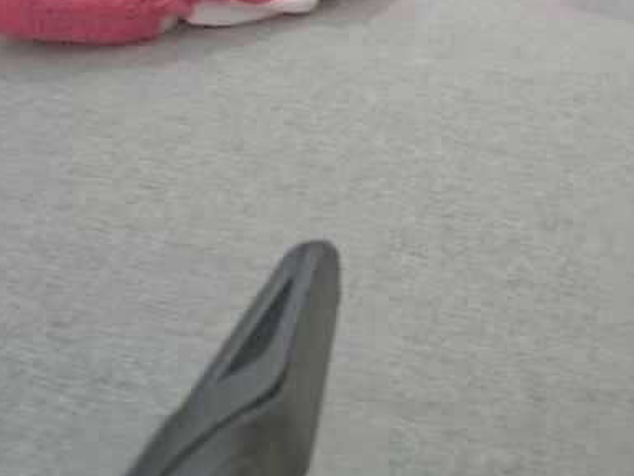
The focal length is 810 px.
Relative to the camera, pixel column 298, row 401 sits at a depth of 9 centimeters.
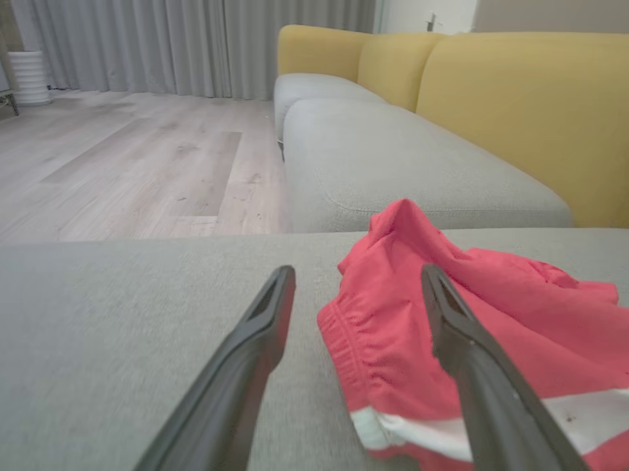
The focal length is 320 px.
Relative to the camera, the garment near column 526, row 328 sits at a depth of 17 centimeters.
